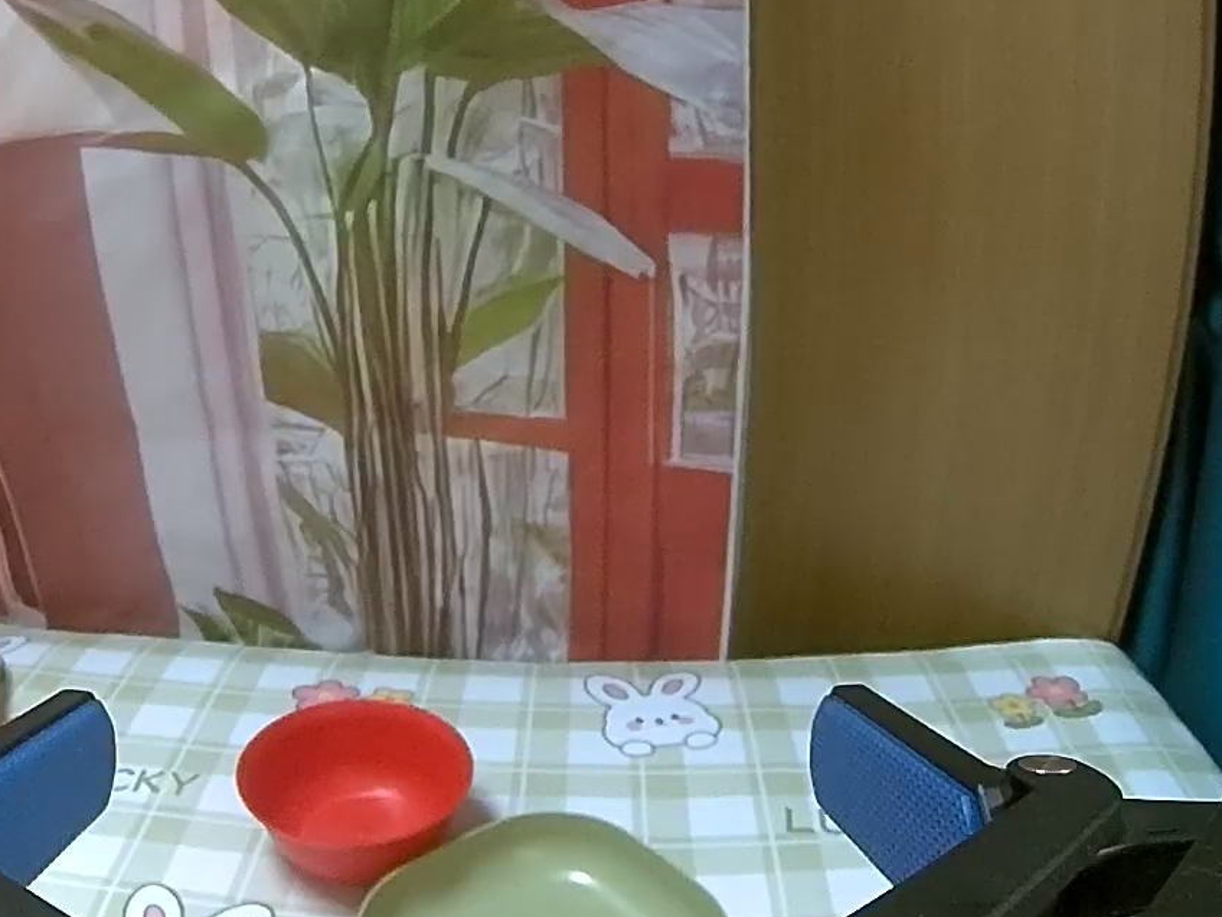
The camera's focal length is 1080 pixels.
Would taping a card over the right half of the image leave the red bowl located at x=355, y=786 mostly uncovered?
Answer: yes
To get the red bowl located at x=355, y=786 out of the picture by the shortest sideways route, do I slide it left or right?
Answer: left
